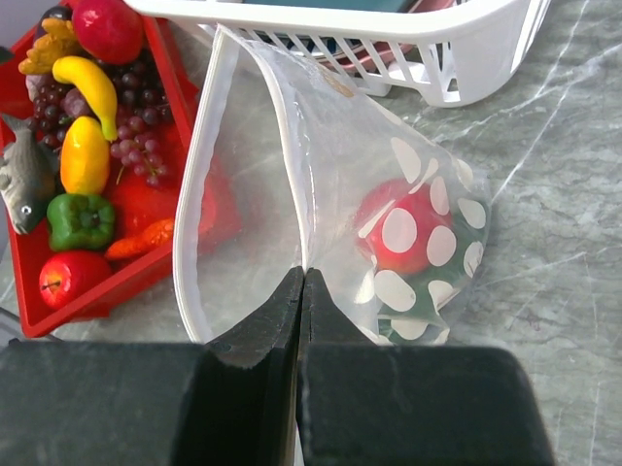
Work out how far the point at x=195, y=70 is from the camera's viewpoint. In meters, please.
=> 0.517 metres
Does the zipper seen at x=194, y=175 sit beyond the 0.4 metres mark from the camera? Answer yes or no.
=> No
Checking: how far is the point at x=98, y=58 from my camera right now (meters)?
=> 0.461 metres
From the camera, how far is the point at x=426, y=123 (meters)?
=> 0.383 metres
Judging from the image, how far is the zipper seen at x=194, y=175 from the point at x=566, y=393 (meters)?
=> 0.321 metres
